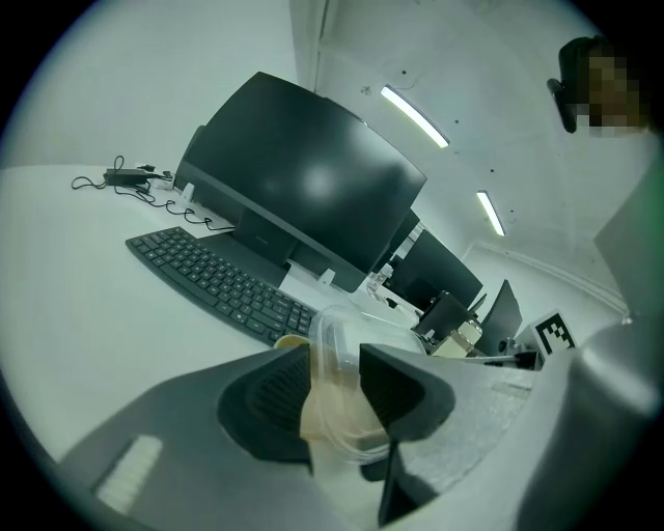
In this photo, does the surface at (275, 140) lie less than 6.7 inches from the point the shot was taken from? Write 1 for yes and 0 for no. 0
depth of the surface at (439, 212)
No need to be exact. about 106 inches
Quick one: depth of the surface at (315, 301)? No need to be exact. about 16 inches
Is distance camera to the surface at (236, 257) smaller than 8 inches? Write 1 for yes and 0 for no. 0
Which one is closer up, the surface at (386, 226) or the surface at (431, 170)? the surface at (386, 226)
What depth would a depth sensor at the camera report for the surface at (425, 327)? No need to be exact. about 26 inches
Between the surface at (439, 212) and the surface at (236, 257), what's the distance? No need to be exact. about 138 inches
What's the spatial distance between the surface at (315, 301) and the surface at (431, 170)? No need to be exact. about 132 inches
